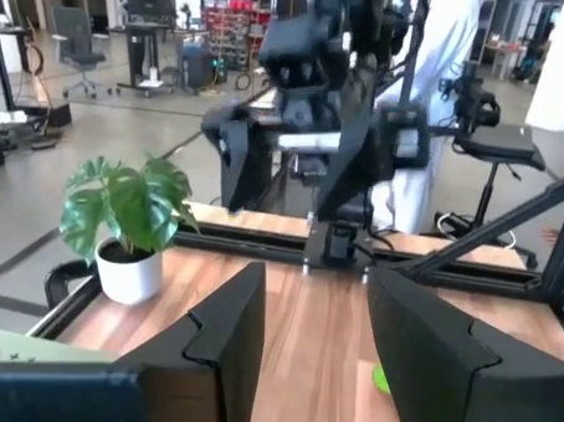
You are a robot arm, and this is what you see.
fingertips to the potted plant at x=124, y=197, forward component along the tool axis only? The potted plant at x=124, y=197 is 37.9 centimetres ahead.
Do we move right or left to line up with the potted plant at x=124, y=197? Left, that's it.
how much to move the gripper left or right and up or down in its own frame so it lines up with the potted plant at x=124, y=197 It's 20.5 centimetres to the left and 8.9 centimetres down.
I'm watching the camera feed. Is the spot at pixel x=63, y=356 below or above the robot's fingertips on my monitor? The spot at pixel x=63, y=356 appears below the robot's fingertips in the shot.
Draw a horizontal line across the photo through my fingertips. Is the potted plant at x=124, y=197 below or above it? The potted plant at x=124, y=197 appears above the fingertips in the photo.
